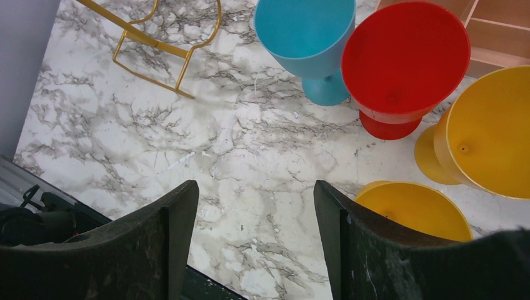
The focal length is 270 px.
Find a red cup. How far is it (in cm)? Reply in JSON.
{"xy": [407, 54], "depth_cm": 22.3}
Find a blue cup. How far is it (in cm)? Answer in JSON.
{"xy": [304, 28], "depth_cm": 27.7}
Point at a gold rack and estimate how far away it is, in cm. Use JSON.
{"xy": [133, 32], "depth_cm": 39.4}
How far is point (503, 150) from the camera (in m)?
0.225
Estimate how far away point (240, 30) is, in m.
0.431
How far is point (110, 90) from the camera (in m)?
0.523
